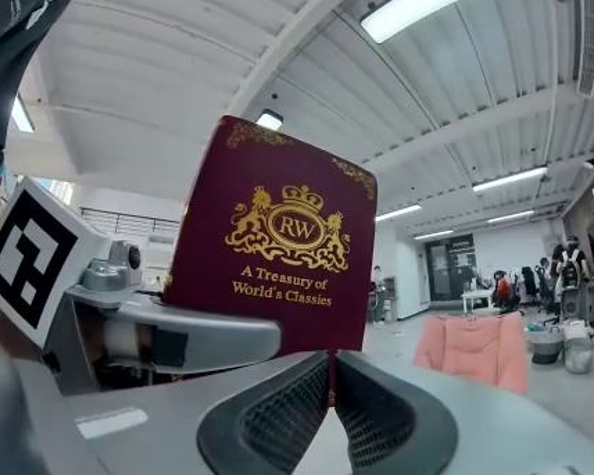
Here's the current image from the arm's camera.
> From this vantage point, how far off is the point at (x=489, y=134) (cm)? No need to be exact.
about 185 centimetres
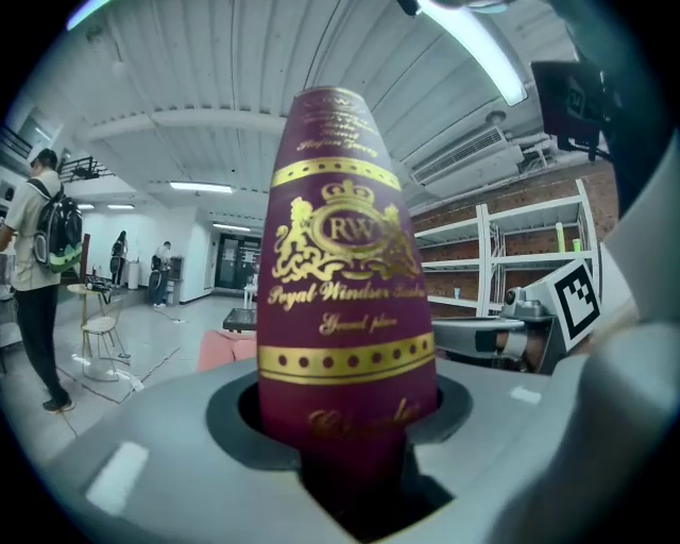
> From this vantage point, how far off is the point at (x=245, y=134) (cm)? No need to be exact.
about 153 centimetres
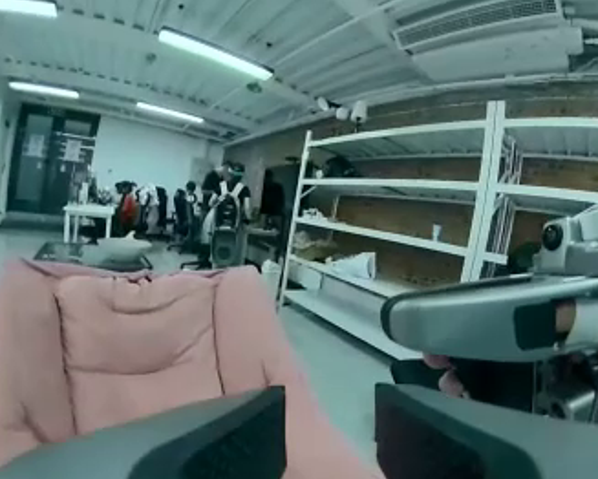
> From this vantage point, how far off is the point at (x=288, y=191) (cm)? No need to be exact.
about 358 centimetres
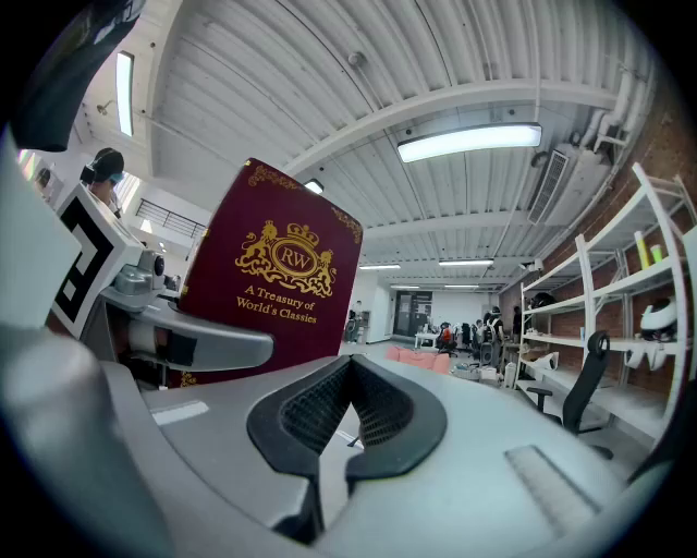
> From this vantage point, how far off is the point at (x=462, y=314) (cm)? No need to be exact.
about 513 centimetres
